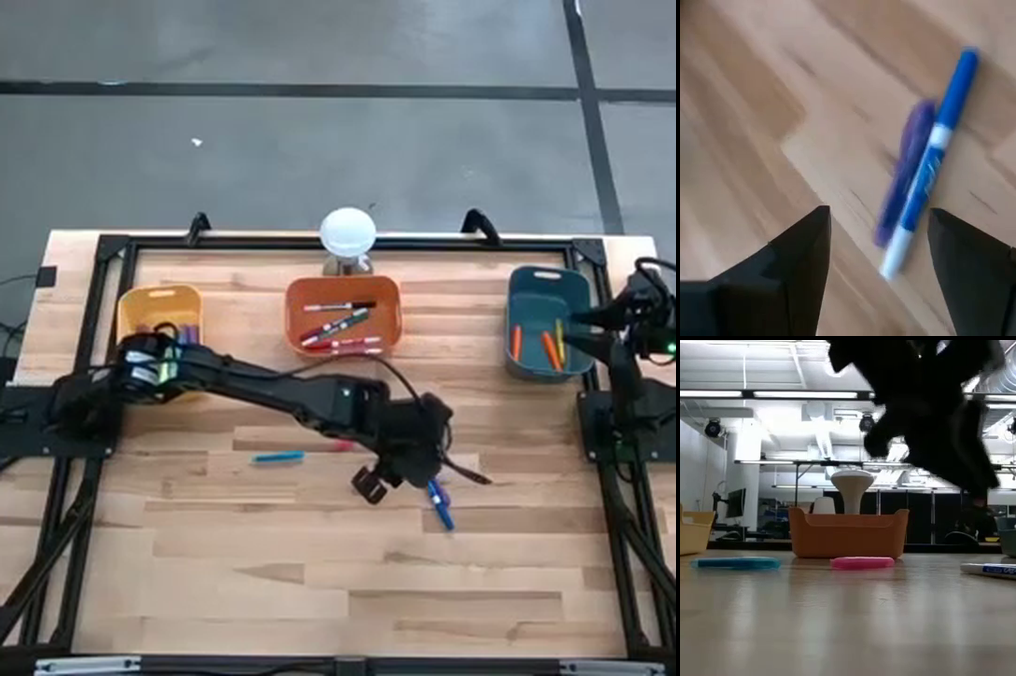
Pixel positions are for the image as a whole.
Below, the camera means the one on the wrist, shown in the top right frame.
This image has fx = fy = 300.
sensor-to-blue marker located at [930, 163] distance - 7 inches
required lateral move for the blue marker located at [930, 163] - right
